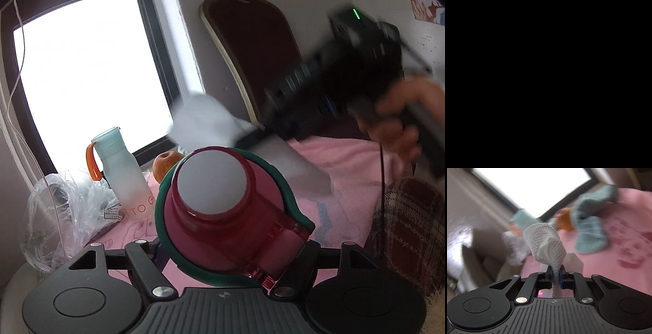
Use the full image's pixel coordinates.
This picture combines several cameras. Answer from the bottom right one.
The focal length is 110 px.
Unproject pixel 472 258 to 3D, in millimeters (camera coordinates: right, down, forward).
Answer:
(-568, 62, 682)

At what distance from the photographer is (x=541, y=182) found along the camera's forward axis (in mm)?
456

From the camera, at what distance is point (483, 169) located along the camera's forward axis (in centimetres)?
41.6

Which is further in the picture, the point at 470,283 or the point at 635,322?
the point at 470,283

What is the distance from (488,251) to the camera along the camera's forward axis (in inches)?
27.41

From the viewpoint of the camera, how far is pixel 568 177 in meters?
0.41

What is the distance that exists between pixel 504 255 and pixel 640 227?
70.8 centimetres

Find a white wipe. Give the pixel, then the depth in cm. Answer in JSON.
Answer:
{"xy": [547, 244], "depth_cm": 12.0}

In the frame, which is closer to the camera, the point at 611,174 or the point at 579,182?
the point at 611,174

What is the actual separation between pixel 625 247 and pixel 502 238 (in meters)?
0.57

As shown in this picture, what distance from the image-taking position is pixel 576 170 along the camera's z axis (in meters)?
0.38

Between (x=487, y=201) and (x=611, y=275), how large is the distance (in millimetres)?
647

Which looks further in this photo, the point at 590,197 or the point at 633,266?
the point at 590,197

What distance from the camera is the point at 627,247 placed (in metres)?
0.17

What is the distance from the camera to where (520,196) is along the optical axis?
0.53 metres

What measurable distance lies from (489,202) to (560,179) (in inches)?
15.76

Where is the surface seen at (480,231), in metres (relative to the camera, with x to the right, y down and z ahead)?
(-0.417, -0.113, 0.572)

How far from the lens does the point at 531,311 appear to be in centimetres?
5.1
